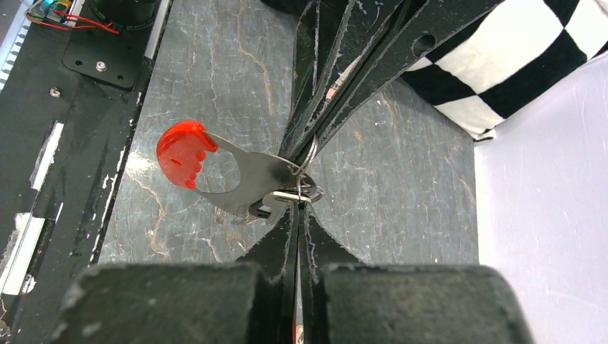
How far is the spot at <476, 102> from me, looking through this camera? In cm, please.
61.9 cm.
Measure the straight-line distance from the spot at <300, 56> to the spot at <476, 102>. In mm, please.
577 mm.
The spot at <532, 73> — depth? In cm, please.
55.4 cm.
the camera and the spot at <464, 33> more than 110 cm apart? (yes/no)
No.
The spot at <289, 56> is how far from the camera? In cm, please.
49.9 cm.
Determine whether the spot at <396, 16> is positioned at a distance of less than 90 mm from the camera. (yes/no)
No.
